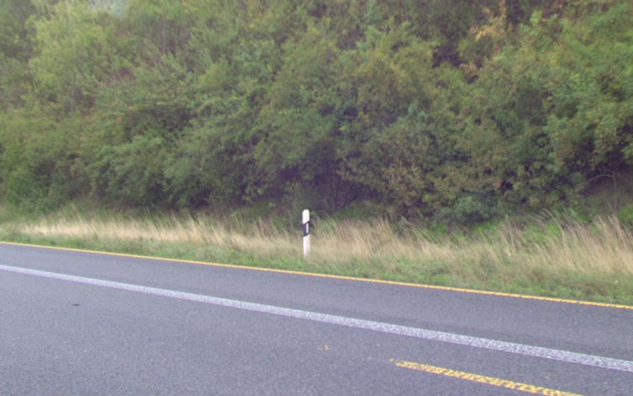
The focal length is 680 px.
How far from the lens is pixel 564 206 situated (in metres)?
12.6

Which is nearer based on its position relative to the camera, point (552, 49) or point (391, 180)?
point (552, 49)

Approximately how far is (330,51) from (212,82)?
4.51 m

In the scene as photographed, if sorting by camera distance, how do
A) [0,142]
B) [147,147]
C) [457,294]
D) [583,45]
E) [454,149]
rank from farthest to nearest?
1. [0,142]
2. [147,147]
3. [454,149]
4. [583,45]
5. [457,294]

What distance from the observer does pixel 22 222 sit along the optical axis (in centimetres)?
2446

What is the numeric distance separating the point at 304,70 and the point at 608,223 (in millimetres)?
8819

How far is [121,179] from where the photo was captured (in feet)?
68.6

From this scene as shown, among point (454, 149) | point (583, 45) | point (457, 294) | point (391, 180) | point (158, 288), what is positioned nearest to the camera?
point (457, 294)

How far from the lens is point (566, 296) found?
883cm

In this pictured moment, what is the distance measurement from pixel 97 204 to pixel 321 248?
1271cm

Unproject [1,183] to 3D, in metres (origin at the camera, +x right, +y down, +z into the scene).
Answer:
(-14.04, -0.64, 30.60)

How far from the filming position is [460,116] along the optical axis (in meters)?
14.9

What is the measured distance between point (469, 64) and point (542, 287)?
9490 mm

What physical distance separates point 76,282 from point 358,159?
722 centimetres

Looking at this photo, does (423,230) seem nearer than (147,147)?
Yes

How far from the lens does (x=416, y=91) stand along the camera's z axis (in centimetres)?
1453

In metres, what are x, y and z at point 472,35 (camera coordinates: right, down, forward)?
(3.62, -3.64, 15.39)

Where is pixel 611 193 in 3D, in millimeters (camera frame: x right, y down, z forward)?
(5467, -86, 12332)

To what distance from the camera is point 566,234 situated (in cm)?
1213

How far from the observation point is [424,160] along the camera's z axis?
1415 centimetres

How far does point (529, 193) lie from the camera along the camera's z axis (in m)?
12.9

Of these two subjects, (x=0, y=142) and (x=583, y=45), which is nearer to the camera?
(x=583, y=45)

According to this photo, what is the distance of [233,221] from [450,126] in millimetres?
6916
